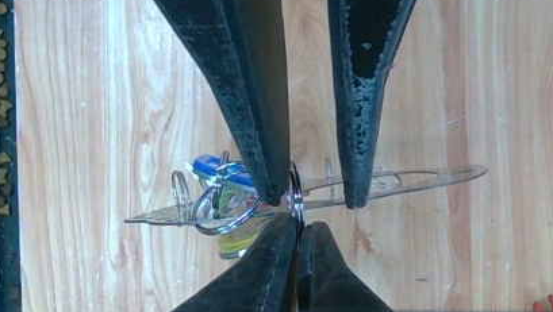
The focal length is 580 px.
dist pixel (523, 157) to pixel (154, 146)? [cm] 23.1 centimetres
dist pixel (505, 242) to pixel (177, 237)? [cm] 20.4 centimetres
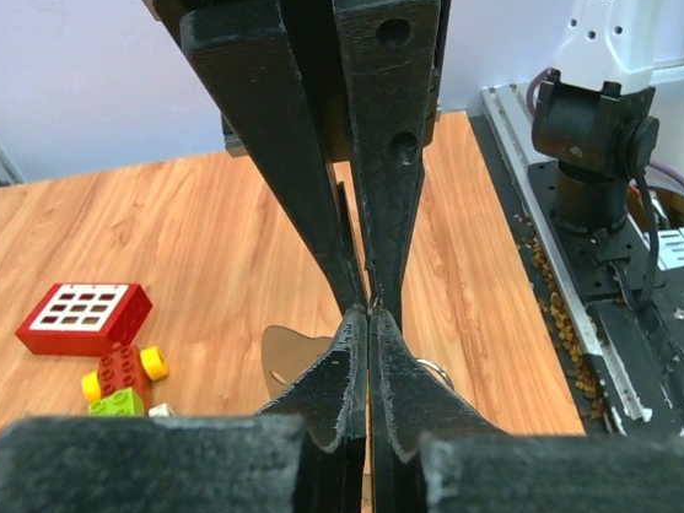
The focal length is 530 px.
dist pixel (445, 80) to pixel (344, 296)? [cm] 63.8 centimetres
dist pixel (0, 211) to pixel (310, 97)? [cm] 74.5 centimetres
